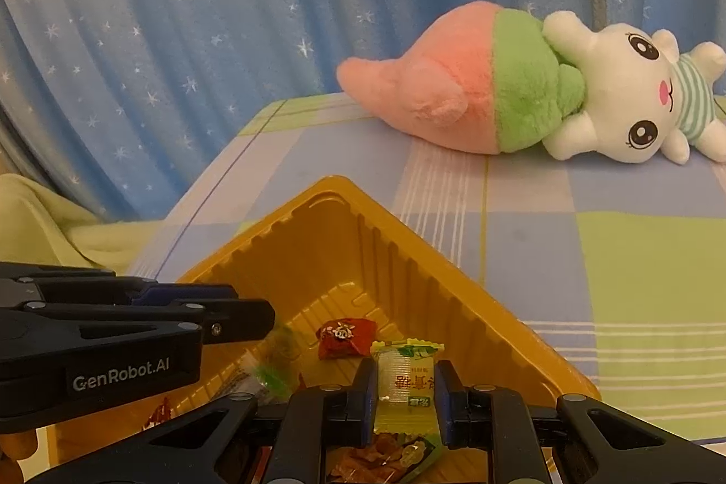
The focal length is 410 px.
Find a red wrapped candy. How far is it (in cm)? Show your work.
Location: (346, 335)
Edge pixels: (317, 340), (375, 335)
Apparent size = √((375 − 317)² + (340 − 335)²) = 58 px
Real size ≈ 3.5 cm
Depth = focal length × real size ÷ apparent size = 410 × 3.5 ÷ 58 = 24.7 cm
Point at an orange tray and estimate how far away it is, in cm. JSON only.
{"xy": [418, 269], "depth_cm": 20.3}
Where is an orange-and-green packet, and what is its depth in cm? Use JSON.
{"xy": [390, 457], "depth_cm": 18.4}
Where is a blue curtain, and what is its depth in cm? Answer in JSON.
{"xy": [185, 27], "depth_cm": 51.7}
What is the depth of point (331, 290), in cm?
28.3
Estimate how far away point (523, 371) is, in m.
0.16
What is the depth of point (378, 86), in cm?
36.1
